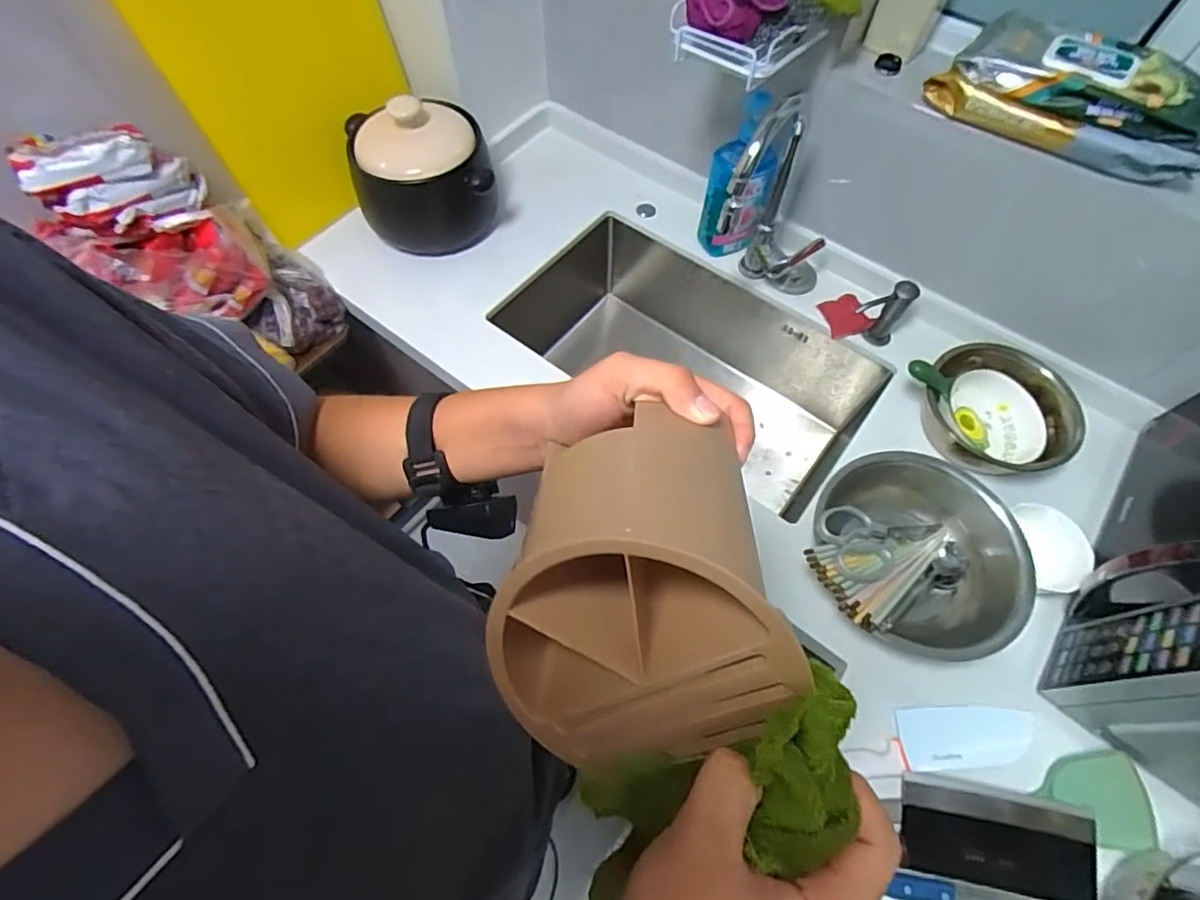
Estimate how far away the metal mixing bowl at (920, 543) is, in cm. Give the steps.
Edges: (805, 556), (1031, 556)
True size ≈ 29.1 cm
Size in pixels = 1031 - 805 = 226 px
Focal length ≈ 560 px
Distance from the camera = focal length * true size / size in pixels = 560 * 29.1 / 226 = 72.1 cm
